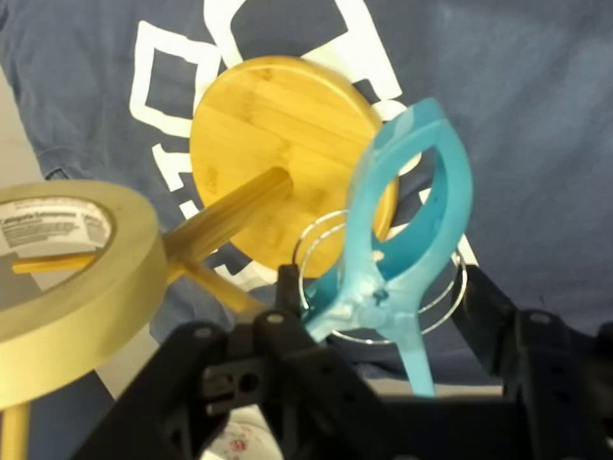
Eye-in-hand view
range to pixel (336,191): 30.6 centimetres
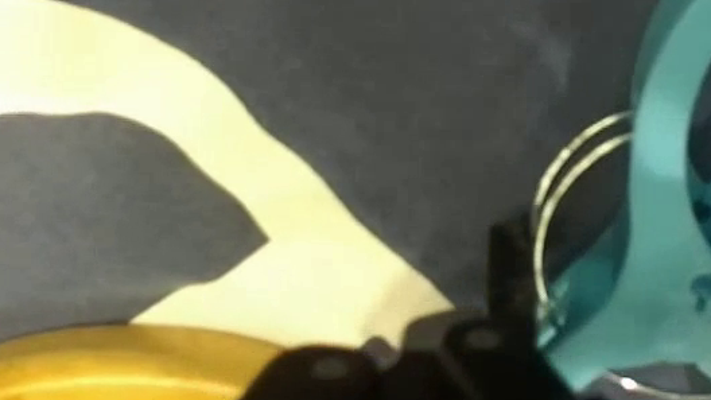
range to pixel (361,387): 11.6 centimetres
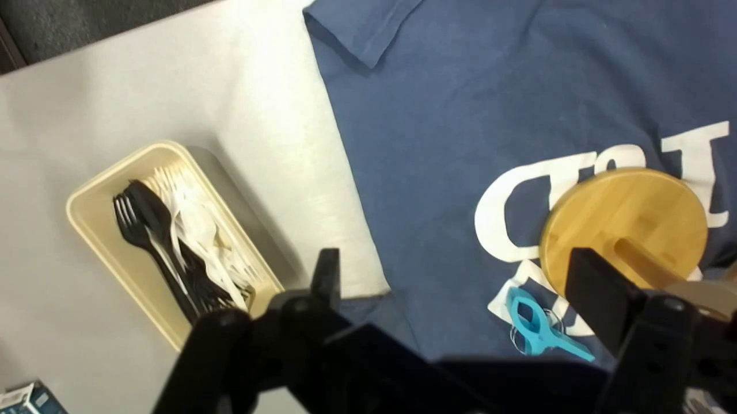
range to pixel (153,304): 46.7 centimetres
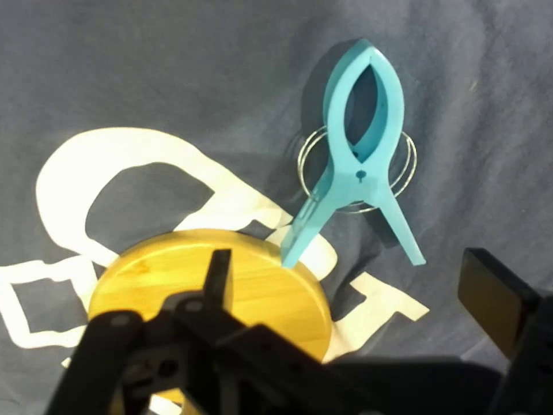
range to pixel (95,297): 26.4 centimetres
